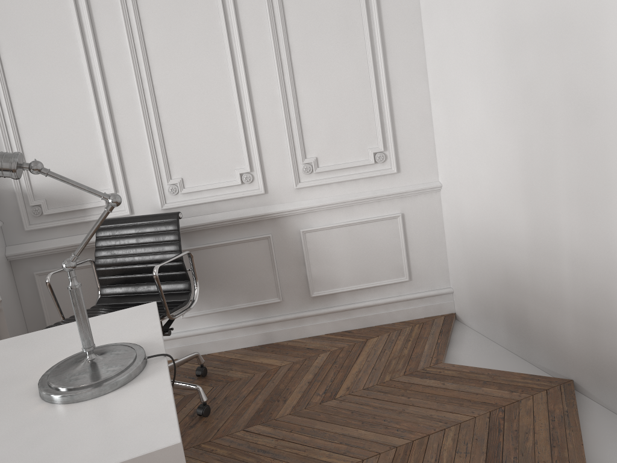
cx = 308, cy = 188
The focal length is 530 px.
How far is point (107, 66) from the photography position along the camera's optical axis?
2.85 m

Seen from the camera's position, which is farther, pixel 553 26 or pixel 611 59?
pixel 553 26

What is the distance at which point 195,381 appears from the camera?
9.27 feet

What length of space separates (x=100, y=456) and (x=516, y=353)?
87.0 inches

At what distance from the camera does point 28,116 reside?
287 centimetres

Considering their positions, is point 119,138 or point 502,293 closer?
point 502,293

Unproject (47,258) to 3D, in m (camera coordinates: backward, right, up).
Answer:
(-3.00, -1.47, -0.40)

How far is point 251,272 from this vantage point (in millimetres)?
3074

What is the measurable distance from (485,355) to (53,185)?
2.48 m

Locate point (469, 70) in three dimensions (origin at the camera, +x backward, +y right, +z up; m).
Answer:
(-2.60, 0.79, 0.58)

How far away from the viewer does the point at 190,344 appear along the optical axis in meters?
3.11

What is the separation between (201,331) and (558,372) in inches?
74.0

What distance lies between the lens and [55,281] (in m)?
3.01

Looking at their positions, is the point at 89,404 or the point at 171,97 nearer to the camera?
the point at 89,404

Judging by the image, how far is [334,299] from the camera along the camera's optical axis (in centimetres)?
314

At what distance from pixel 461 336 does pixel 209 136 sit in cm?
178

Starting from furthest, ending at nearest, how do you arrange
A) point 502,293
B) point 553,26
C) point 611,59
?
point 502,293, point 553,26, point 611,59

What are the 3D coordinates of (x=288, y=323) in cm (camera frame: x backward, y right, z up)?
(-313, -12, -79)

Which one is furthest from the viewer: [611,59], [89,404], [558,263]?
[558,263]

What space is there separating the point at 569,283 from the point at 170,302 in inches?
70.9

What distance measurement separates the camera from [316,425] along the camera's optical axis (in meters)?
2.29

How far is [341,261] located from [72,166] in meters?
1.60

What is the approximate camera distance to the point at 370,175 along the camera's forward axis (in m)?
3.02
